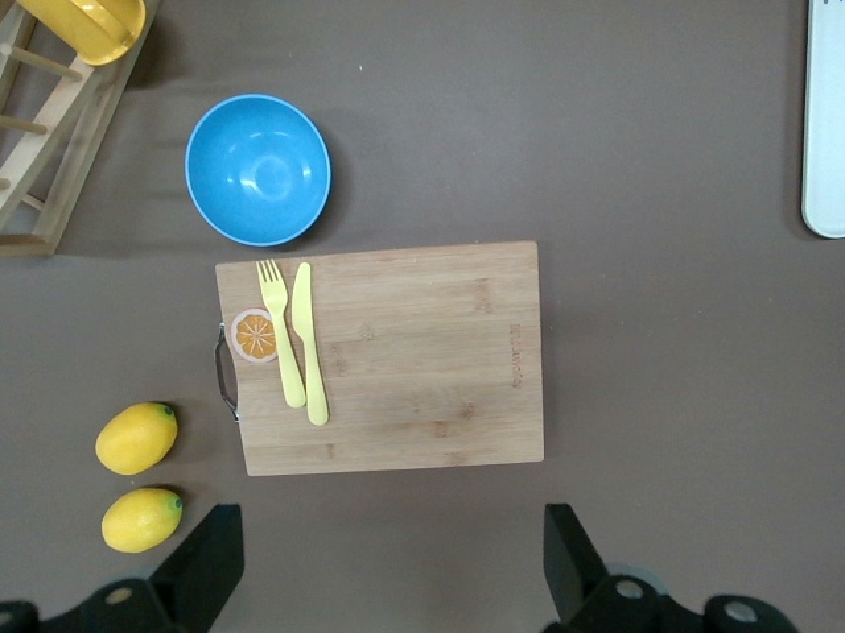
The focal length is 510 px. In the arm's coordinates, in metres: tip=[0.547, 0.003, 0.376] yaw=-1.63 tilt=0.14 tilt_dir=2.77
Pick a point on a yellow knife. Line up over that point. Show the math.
Yellow knife: at (300, 303)
Where the gripper would land: (432, 303)
Gap right in the image ≈ -0.134 m
Gap up in the image ≈ 0.001 m
Image right, in the arm's axes = (cos(yaw), sin(yaw)) = (cos(-1.63), sin(-1.63)) = (-0.059, -0.998)
Image up, in the arm's axes = (-sin(yaw), cos(yaw)) = (0.998, -0.059)
Move = gap right × image right + gap up × image up = -0.134 × (-0.059, -0.998) + 0.001 × (0.998, -0.059) = (0.009, 0.134) m
Goal = tip + move = (0.547, 0.003) + (0.009, 0.134) = (0.556, 0.137) m
Distance to move = √(0.009² + 0.134²) = 0.134 m
Lined up to begin with (within 0.02 m)? 0.134 ≥ 0.02, so no
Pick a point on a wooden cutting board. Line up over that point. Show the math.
Wooden cutting board: at (429, 330)
Where the gripper would land: (432, 303)
Gap right in the image ≈ -0.002 m
Gap up in the image ≈ -0.028 m
Image right, in the arm's axes = (cos(yaw), sin(yaw)) = (cos(-1.63), sin(-1.63)) = (-0.059, -0.998)
Image up, in the arm's axes = (-sin(yaw), cos(yaw)) = (0.998, -0.059)
Move = gap right × image right + gap up × image up = -0.002 × (-0.059, -0.998) + (-0.028) × (0.998, -0.059) = (-0.028, 0.004) m
Goal = tip + move = (0.547, 0.003) + (-0.028, 0.004) = (0.519, 0.007) m
Distance to move = √((-0.028)² + 0.004²) = 0.028 m
Lined up to begin with (within 0.02 m)? 0.028 ≥ 0.02, so no
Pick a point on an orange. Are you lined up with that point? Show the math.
Orange: at (254, 336)
Where the gripper would land: (432, 303)
Gap right in the image ≈ -0.185 m
Gap up in the image ≈ -0.032 m
Image right, in the arm's axes = (cos(yaw), sin(yaw)) = (cos(-1.63), sin(-1.63)) = (-0.059, -0.998)
Image up, in the arm's axes = (-sin(yaw), cos(yaw)) = (0.998, -0.059)
Move = gap right × image right + gap up × image up = -0.185 × (-0.059, -0.998) + (-0.032) × (0.998, -0.059) = (-0.021, 0.187) m
Goal = tip + move = (0.547, 0.003) + (-0.021, 0.187) = (0.526, 0.190) m
Distance to move = √((-0.021)² + 0.187²) = 0.188 m
Lined up (within 0.02 m)? 0.188 ≥ 0.02, so no
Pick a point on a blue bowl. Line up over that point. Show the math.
Blue bowl: at (256, 157)
Where the gripper would land: (432, 303)
Gap right in the image ≈ -0.168 m
Gap up in the image ≈ 0.146 m
Image right, in the arm's axes = (cos(yaw), sin(yaw)) = (cos(-1.63), sin(-1.63)) = (-0.059, -0.998)
Image up, in the arm's axes = (-sin(yaw), cos(yaw)) = (0.998, -0.059)
Move = gap right × image right + gap up × image up = -0.168 × (-0.059, -0.998) + 0.146 × (0.998, -0.059) = (0.156, 0.159) m
Goal = tip + move = (0.547, 0.003) + (0.156, 0.159) = (0.703, 0.162) m
Distance to move = √(0.156² + 0.159²) = 0.223 m
Lined up to begin with (within 0.02 m)? 0.223 ≥ 0.02, so no
